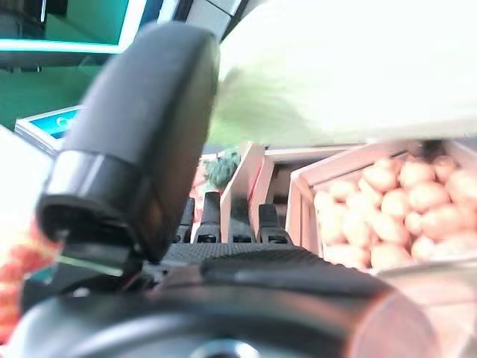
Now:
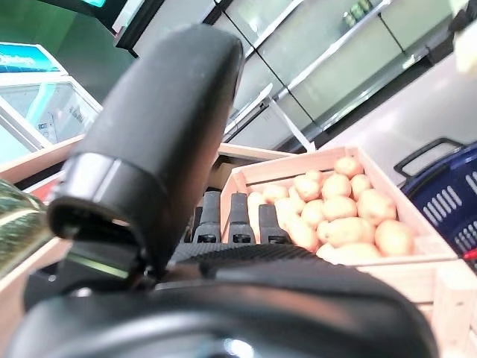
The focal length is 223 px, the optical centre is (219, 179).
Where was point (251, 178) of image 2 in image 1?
[313, 179]
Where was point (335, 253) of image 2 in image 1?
[436, 246]
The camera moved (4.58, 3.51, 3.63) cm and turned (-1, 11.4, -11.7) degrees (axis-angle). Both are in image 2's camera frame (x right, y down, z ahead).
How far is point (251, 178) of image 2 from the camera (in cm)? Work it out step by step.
Same point in image 1: (313, 179)
Lens distortion: small
Corrected for the turn = (313, 179) rotated by (1, -11.4, 11.7) degrees = (263, 189)
Shift in x = 263 - 251 = 12 px
Pixels from centre = 263 - 219 = 44 px
Depth = (focal length × move right - pixels from centre × move ahead) / shift = (223 × 4.58 - 44 × 3.63) / 12 = (1021.34 - 159.72) / 12 = 861.62 / 12 = 71.8 cm
